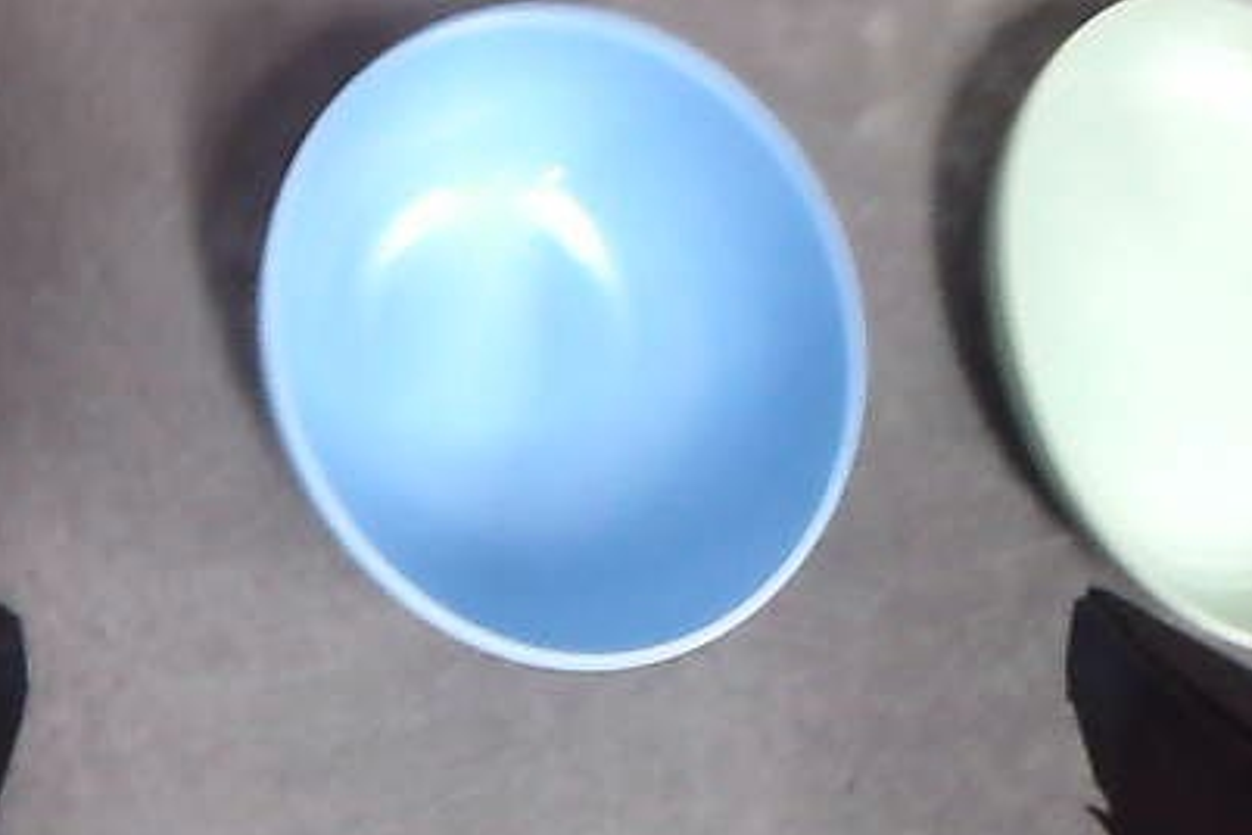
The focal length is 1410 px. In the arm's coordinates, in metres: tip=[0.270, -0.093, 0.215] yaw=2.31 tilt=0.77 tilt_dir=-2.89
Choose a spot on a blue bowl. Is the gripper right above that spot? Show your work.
Blue bowl: at (568, 356)
Going straight down, the gripper lands at: (169, 706)
Error right in the picture ~ 0.088 m
Error up in the picture ~ 0.081 m
Picture right, in the arm's axes = (cos(yaw), sin(yaw)) = (cos(2.31), sin(2.31)) = (-0.674, 0.739)
Picture up, in the arm's axes = (-sin(yaw), cos(yaw)) = (-0.739, -0.674)
Move = error right * picture right + error up * picture up = 0.088 * (-0.674, 0.739) + 0.081 * (-0.739, -0.674) = (-0.119, 0.010) m
Goal = tip + move = (0.270, -0.093) + (-0.119, 0.010) = (0.151, -0.083) m
Distance to move = sqrt((-0.119)**2 + 0.010**2) = 0.119 m
Lined up (within 0.02 m)? 0.119 >= 0.02, so no
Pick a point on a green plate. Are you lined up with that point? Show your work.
Green plate: at (1231, 310)
Going straight down, the gripper lands at: (169, 706)
Error right in the picture ~ 0.319 m
Error up in the picture ~ 0.122 m
Picture right, in the arm's axes = (cos(yaw), sin(yaw)) = (cos(2.31), sin(2.31)) = (-0.674, 0.739)
Picture up, in the arm's axes = (-sin(yaw), cos(yaw)) = (-0.739, -0.674)
Move = error right * picture right + error up * picture up = 0.319 * (-0.674, 0.739) + 0.122 * (-0.739, -0.674) = (-0.305, 0.154) m
Goal = tip + move = (0.270, -0.093) + (-0.305, 0.154) = (-0.035, 0.061) m
Distance to move = sqrt((-0.305)**2 + 0.154**2) = 0.342 m
Lined up (within 0.02 m)? 0.342 >= 0.02, so no
